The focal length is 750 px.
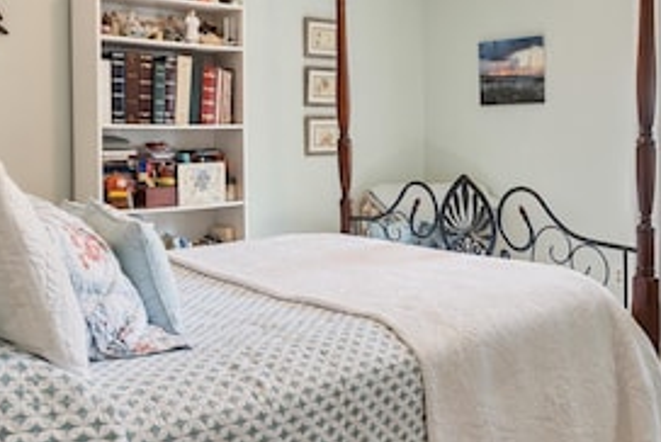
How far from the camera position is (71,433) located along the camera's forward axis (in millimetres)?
1272

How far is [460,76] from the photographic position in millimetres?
4911

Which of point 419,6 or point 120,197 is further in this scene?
point 419,6

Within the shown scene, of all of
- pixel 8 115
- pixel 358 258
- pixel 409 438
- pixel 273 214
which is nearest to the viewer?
pixel 409 438

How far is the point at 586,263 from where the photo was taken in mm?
4218

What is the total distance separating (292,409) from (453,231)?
3074mm

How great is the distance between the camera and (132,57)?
3.76 m

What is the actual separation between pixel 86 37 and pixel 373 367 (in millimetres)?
2690

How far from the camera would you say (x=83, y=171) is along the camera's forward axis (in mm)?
3764

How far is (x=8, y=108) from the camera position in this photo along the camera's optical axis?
372cm

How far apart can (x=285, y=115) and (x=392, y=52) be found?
965 millimetres

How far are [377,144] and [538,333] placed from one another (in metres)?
3.19

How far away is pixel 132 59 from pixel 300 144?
1.21m

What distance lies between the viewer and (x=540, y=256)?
450 cm

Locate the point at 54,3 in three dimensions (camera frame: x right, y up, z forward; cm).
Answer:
(-127, 104, 379)

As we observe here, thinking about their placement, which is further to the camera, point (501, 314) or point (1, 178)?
point (501, 314)

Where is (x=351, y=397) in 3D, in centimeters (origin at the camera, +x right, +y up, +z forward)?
(5, -36, 157)

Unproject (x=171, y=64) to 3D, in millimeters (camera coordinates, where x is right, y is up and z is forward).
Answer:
(-750, 779, 3836)

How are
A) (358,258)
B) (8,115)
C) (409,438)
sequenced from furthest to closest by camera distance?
1. (8,115)
2. (358,258)
3. (409,438)

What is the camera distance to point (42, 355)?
1387 mm

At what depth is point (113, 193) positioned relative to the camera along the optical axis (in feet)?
12.3

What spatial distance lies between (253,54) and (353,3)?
0.83 m

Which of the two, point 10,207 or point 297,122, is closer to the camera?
point 10,207
